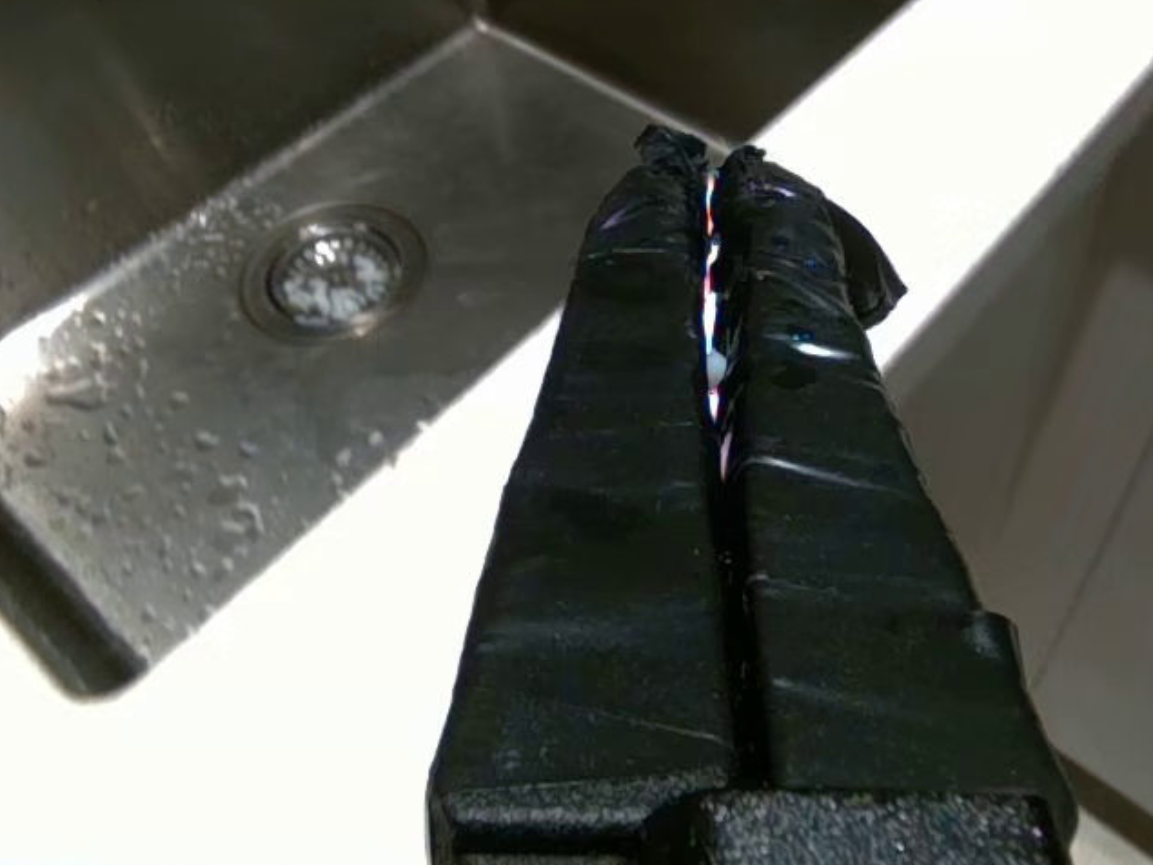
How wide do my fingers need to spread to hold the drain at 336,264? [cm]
11.4 centimetres.
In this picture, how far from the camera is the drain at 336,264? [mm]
751 millimetres.
